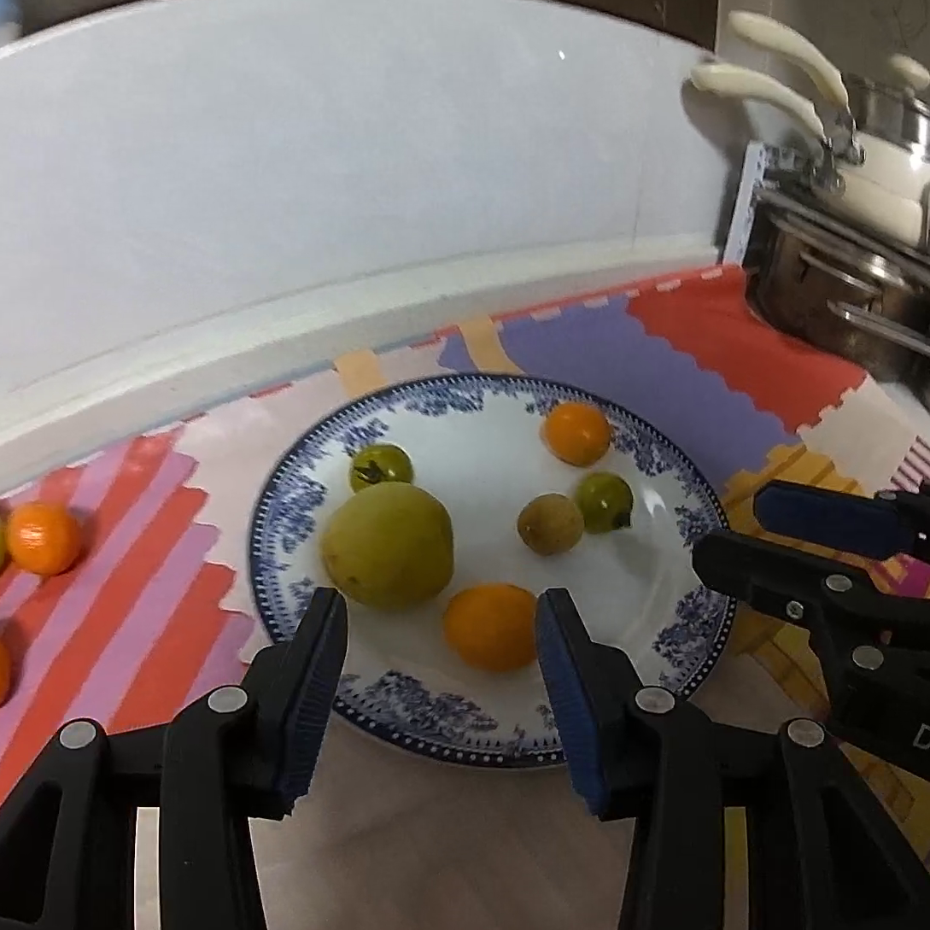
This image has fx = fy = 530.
The spot occupied by the small brownish fruit seen at (550,523) is where the blue-and-white plate seen at (699,623) needs to end up; what move in the camera's left/right, up/down and forward/back directions gets it there? Round it. -> left 6 cm, then up 4 cm, then forward 3 cm
Is the small brownish fruit seen at (550,523) too wide to be grasped by fingers that can open only to 3.7 cm? (yes/no) -> no
